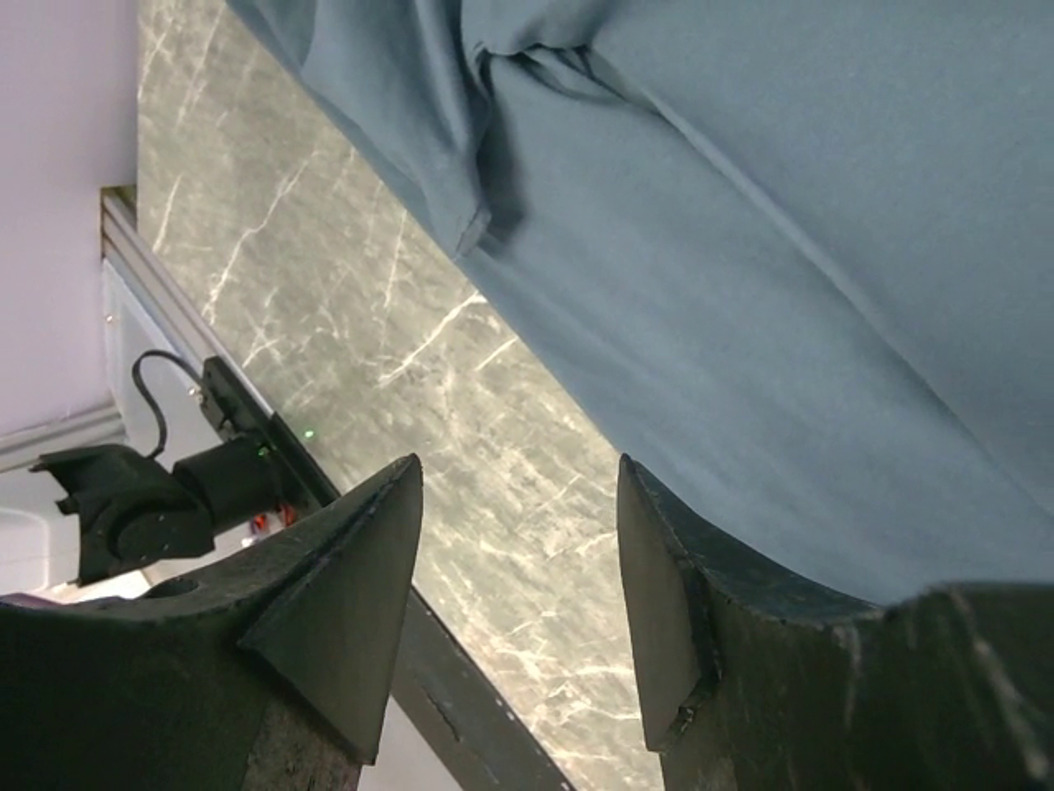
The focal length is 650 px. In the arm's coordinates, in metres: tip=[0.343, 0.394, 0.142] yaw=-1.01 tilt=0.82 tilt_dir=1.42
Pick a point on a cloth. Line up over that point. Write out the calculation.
Cloth: at (760, 221)
Spot straight below the gripper: (736, 348)
Offset right in the picture: about 0.003 m
Offset up in the picture: about 0.046 m
Picture right, in the arm's axes = (cos(yaw), sin(yaw)) = (cos(-1.01), sin(-1.01)) = (0.532, -0.847)
Picture up, in the arm's axes = (-sin(yaw), cos(yaw)) = (0.847, 0.532)
Move = offset right * picture right + offset up * picture up = 0.003 * (0.532, -0.847) + 0.046 * (0.847, 0.532) = (0.041, 0.022) m
Goal = tip + move = (0.343, 0.394) + (0.041, 0.022) = (0.384, 0.416) m
Distance to move = sqrt(0.041^2 + 0.022^2) = 0.047 m
Already lined up (within 0.02 m)? 0.047 >= 0.02, so no
